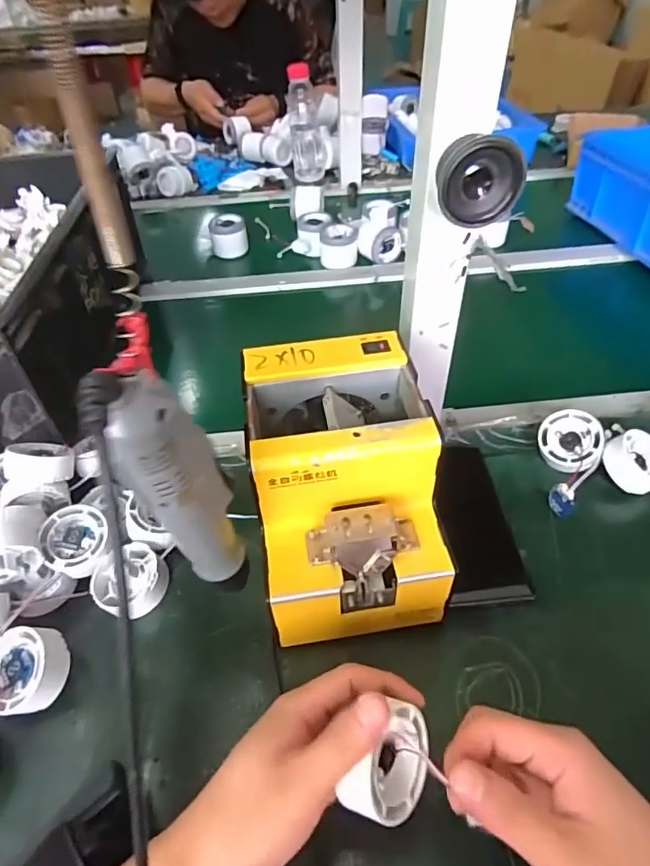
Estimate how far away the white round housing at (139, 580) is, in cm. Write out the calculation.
Edges: (89, 582), (169, 582)
Actual size ≈ 6.3 cm
Size in the image = 169 - 89 = 80 px
Focal length ≈ 510 px
Depth = focal length · actual size / size in the image = 510 · 6.3 / 80 = 40.2 cm
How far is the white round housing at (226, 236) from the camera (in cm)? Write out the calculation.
Edges: (228, 213), (228, 260)
Actual size ≈ 7.8 cm
Size in the image = 260 - 213 = 47 px
Depth = focal length · actual size / size in the image = 510 · 7.8 / 47 = 84.6 cm
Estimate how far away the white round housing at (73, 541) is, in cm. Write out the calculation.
Edges: (76, 504), (76, 579)
Actual size ≈ 6.2 cm
Size in the image = 579 - 504 = 75 px
Depth = focal length · actual size / size in the image = 510 · 6.2 / 75 = 42.2 cm
